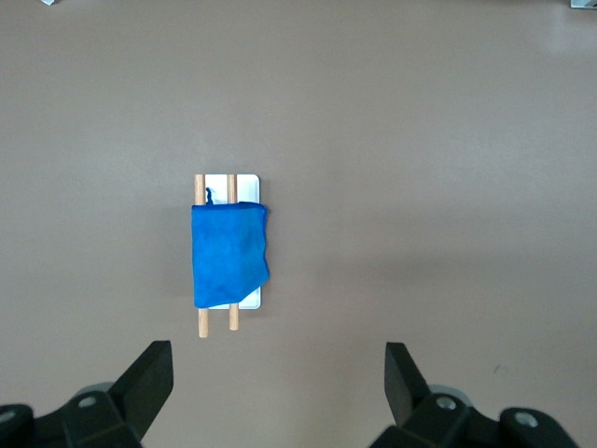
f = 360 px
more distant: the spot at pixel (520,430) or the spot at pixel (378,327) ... spot at pixel (378,327)
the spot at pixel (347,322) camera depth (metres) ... 0.67
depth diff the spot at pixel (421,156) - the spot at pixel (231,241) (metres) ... 0.10
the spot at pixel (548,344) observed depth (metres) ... 0.68
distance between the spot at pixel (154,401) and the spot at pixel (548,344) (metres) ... 0.76
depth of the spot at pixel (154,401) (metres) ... 0.14
